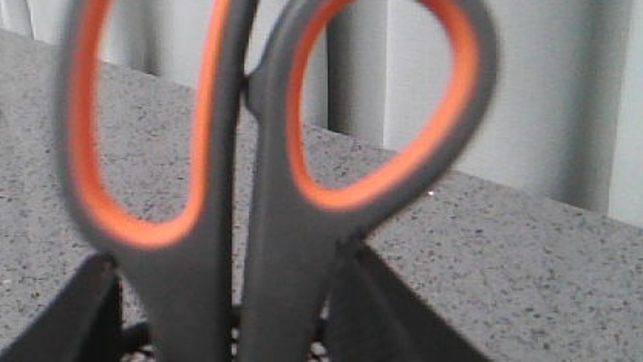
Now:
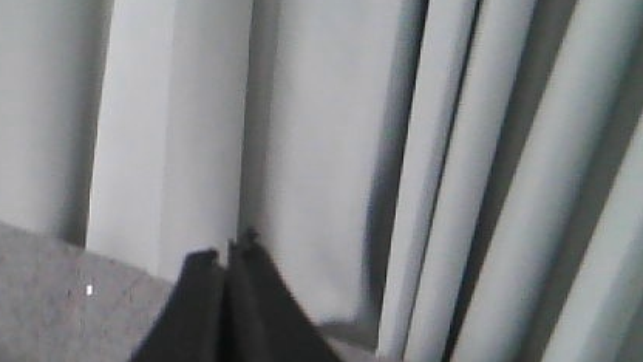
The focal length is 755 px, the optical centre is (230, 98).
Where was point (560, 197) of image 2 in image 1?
out of view
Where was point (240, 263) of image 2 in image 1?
on the gripper
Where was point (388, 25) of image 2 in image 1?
out of view
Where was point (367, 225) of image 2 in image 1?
out of view
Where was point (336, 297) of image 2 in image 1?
out of view
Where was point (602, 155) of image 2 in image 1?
out of view
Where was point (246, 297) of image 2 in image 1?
on the gripper
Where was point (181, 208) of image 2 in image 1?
out of view
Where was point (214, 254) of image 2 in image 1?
on the gripper
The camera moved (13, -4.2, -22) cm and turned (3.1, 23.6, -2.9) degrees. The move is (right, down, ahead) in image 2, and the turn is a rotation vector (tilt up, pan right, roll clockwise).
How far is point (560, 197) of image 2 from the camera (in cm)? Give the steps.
Match in image 1: out of view, so can't triangulate
Depth ≈ 51.7 cm
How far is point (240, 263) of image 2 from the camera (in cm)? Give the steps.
Match in image 1: it moves with the camera, so can't triangulate
Depth ≈ 10.4 cm
